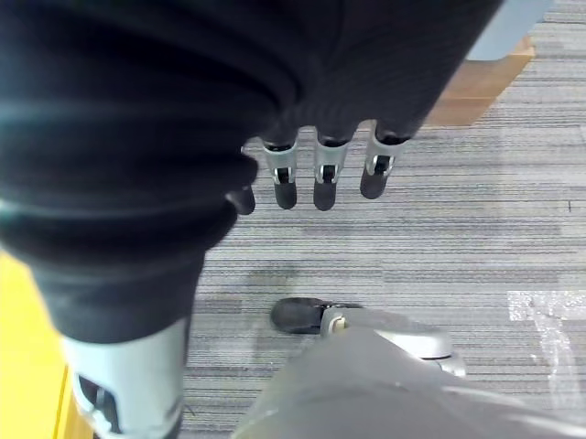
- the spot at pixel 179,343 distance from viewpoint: 10.7 centimetres.
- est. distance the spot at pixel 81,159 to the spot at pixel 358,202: 60.7 centimetres.
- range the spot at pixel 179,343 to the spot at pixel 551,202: 77.8 centimetres.
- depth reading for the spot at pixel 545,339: 53.0 centimetres.
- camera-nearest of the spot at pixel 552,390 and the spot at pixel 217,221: The spot at pixel 217,221.
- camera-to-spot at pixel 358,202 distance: 61.6 centimetres.
